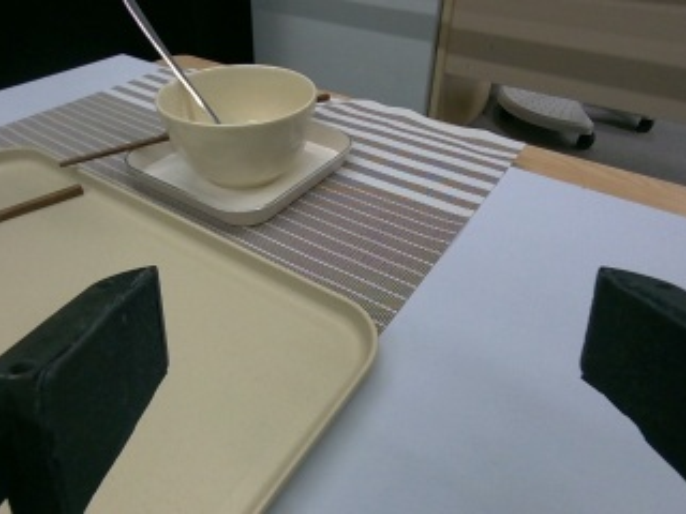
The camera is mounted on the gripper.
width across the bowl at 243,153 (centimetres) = 10
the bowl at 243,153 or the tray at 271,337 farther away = bowl
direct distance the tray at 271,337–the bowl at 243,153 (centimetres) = 14
